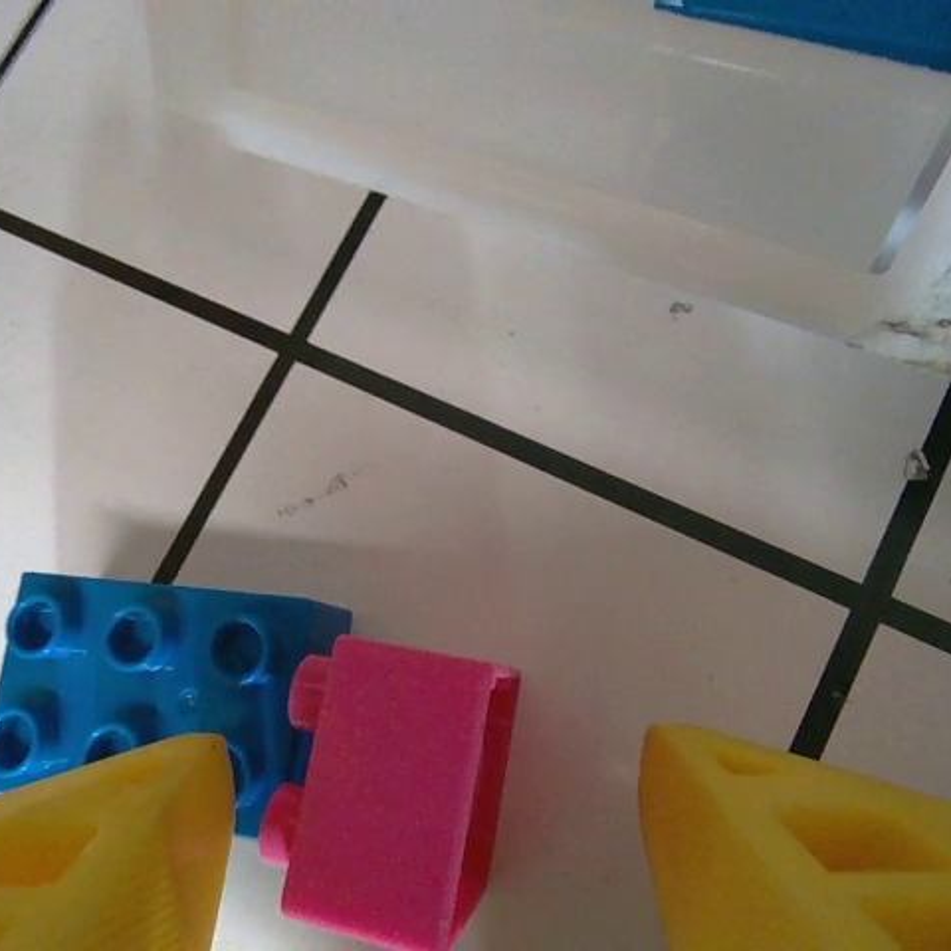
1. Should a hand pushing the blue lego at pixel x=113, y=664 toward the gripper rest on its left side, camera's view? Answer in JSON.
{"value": "yes"}
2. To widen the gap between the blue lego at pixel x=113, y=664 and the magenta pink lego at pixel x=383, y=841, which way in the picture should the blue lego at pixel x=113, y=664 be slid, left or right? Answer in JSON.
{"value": "left"}
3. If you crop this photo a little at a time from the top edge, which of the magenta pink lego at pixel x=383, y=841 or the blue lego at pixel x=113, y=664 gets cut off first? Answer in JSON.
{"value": "the blue lego"}
